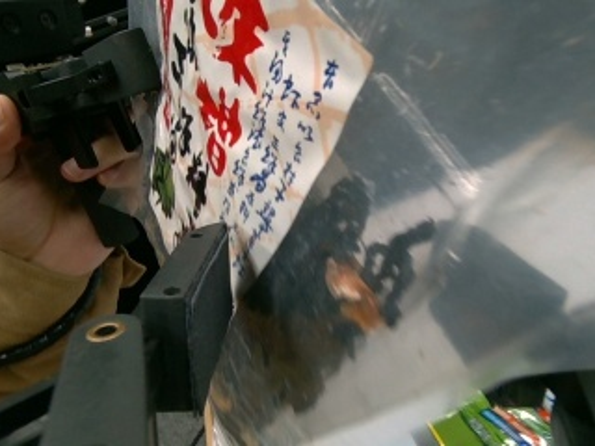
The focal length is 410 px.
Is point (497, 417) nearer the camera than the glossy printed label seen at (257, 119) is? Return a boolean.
False

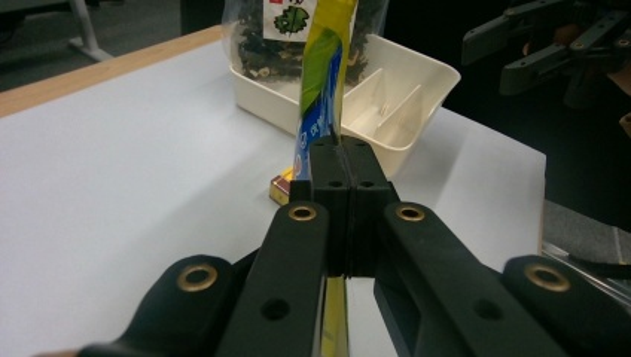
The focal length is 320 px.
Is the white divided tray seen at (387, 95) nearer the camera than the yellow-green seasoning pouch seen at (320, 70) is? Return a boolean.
False

